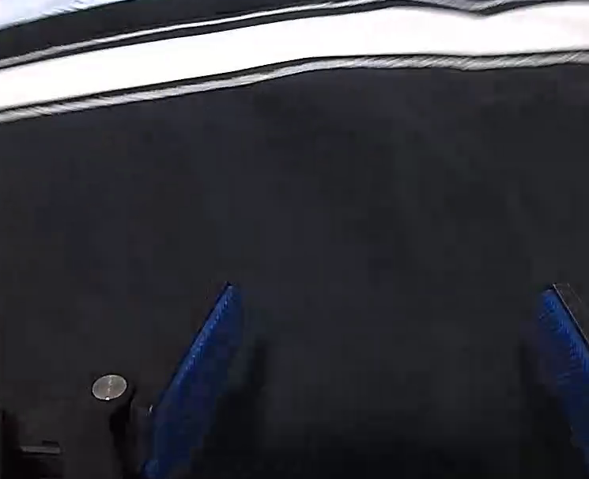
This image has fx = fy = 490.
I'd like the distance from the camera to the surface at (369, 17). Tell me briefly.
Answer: Around 21.8 centimetres.
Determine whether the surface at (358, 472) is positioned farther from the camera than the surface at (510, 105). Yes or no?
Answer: no
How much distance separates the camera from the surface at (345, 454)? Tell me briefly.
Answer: Maybe 14.1 centimetres.
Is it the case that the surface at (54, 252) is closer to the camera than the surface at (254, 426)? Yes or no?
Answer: no
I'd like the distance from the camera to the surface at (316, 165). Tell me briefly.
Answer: The depth is 18.6 centimetres.
